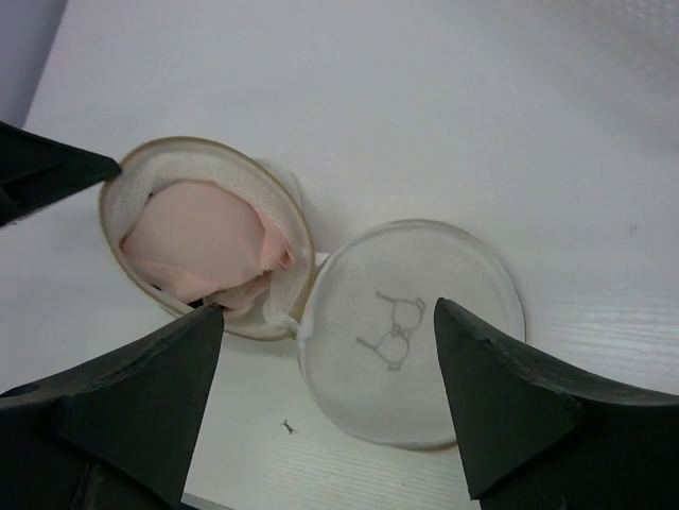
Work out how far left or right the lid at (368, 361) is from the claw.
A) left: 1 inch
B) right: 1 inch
B)
